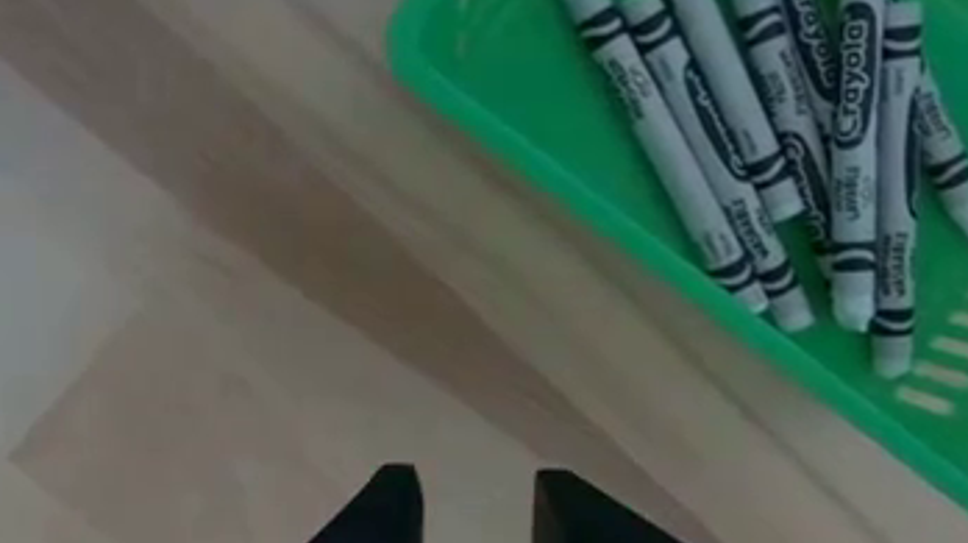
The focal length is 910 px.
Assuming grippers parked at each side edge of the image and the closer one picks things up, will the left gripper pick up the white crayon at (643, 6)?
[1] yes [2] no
[2]
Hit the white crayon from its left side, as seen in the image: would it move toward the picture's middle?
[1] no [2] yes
[1]
